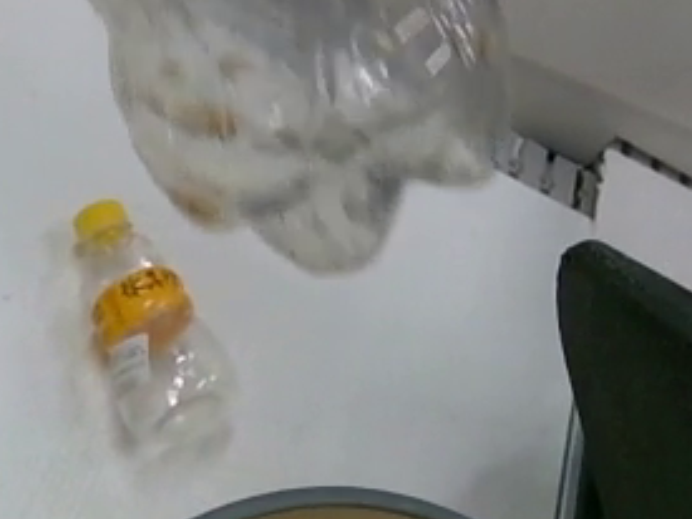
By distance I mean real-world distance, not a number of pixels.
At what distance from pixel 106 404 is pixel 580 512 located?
312 millimetres

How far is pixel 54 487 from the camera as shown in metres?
0.541

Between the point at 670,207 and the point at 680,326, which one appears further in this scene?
the point at 670,207

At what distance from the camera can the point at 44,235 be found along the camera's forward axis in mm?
606

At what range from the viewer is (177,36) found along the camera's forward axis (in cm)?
13.7

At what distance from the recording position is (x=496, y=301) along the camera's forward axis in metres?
0.726

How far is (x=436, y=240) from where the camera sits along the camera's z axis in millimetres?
731

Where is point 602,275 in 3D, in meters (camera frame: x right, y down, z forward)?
(0.033, 0.002, 0.131)

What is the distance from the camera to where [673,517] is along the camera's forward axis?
0.110 meters

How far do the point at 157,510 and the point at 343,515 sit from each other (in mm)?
245

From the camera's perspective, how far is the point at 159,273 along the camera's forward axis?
568 mm

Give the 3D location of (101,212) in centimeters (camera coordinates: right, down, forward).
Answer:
(-14.8, -2.9, 59.0)

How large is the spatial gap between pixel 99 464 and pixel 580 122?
50.8cm

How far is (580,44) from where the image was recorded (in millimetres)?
795

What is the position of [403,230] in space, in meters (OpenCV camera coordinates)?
(0.041, -0.022, 0.723)

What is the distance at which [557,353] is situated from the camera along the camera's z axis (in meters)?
0.725

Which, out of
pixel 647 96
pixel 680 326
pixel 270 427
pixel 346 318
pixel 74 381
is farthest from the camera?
pixel 647 96

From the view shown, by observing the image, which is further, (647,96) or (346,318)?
(647,96)

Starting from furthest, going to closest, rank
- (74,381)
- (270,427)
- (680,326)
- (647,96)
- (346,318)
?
(647,96), (346,318), (270,427), (74,381), (680,326)

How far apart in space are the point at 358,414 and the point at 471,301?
0.133 meters

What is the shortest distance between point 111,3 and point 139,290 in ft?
1.428

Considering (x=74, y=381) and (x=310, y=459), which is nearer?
(x=74, y=381)

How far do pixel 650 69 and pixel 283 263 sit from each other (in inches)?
13.88
